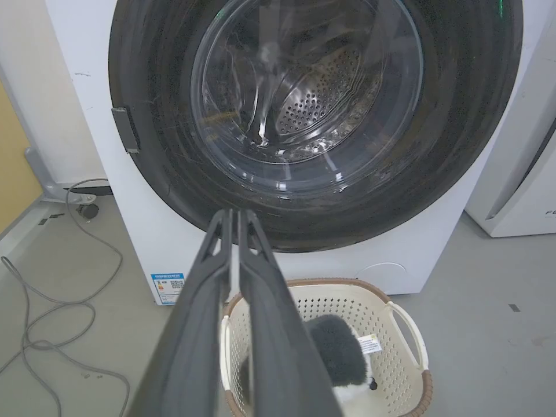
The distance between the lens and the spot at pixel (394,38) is 37.1 cm.
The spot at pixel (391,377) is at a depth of 47.4 cm.
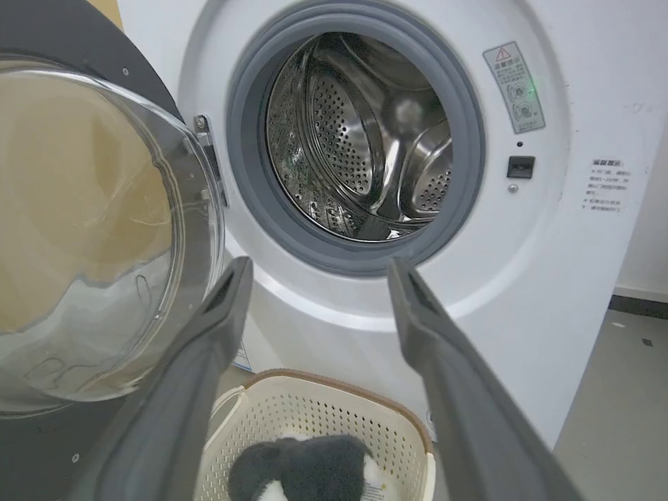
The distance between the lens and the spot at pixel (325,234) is 54.6 cm.
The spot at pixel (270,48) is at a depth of 38.5 cm.
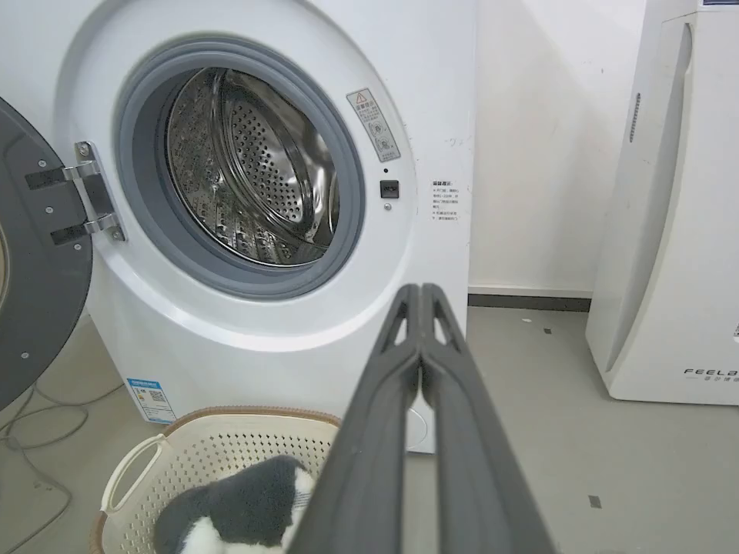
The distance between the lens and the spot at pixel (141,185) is 54.4 cm.
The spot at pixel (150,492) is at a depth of 54.3 cm.
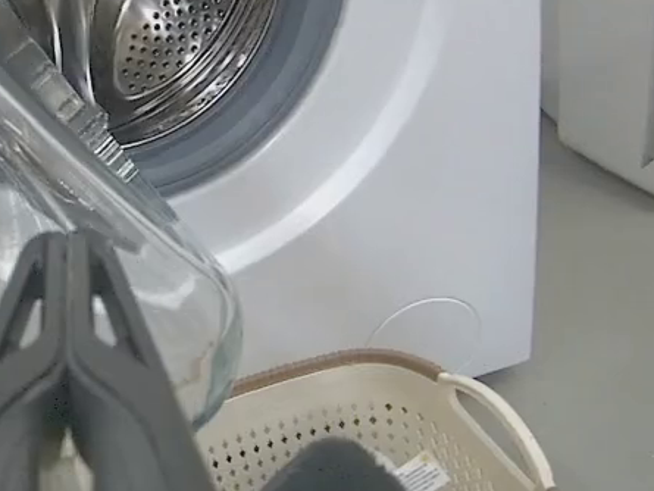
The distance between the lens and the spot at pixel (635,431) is 75.0 cm.
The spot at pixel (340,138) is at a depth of 59.8 cm.
